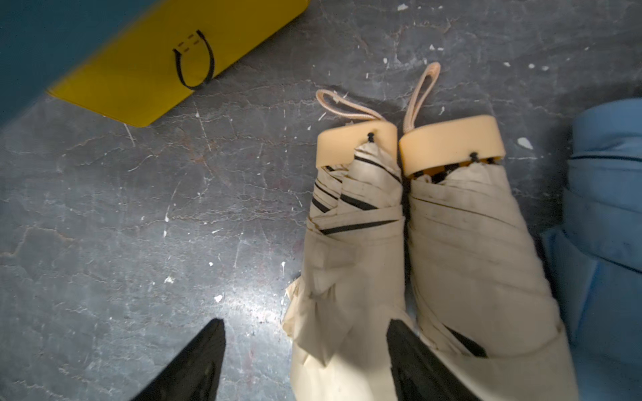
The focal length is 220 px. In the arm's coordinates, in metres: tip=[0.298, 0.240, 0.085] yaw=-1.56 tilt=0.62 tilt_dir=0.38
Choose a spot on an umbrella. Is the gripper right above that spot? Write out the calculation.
Umbrella: pixel (491, 326)
Going straight down, the gripper lands at: (322, 308)
Offset right in the picture ≈ 0.081 m
Offset up in the picture ≈ -0.004 m
Picture right, in the arm's axes = (cos(yaw), sin(yaw)) = (cos(-1.56), sin(-1.56)) = (0.011, -1.000)
Picture up, in the arm's axes = (-sin(yaw), cos(yaw)) = (1.000, 0.011)
Move = offset right × picture right + offset up × picture up = 0.081 × (0.011, -1.000) + (-0.004) × (1.000, 0.011) = (-0.003, -0.081) m
New position = tip + move = (0.298, 0.240) + (-0.003, -0.081) = (0.295, 0.159) m
Distance to move = √((-0.003)² + (-0.081)²) = 0.081 m
Lined up (within 0.02 m)? 0.081 ≥ 0.02, so no
